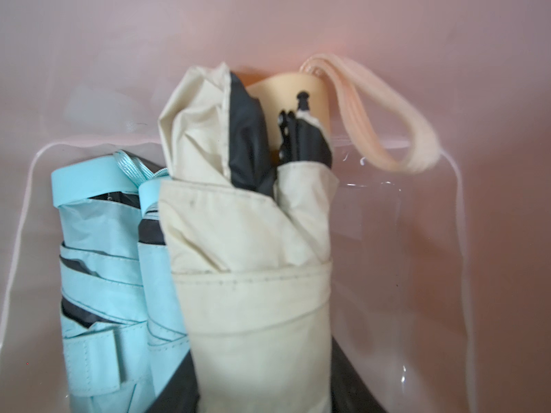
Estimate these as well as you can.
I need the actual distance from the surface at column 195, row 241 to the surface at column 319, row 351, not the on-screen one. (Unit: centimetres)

4cm.

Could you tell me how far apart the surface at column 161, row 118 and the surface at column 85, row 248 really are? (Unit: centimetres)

11cm.

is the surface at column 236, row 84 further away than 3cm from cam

Yep.

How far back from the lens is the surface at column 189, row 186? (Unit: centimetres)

6cm.

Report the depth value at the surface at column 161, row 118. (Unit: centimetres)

7cm.

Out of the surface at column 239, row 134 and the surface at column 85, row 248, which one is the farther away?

The surface at column 85, row 248.

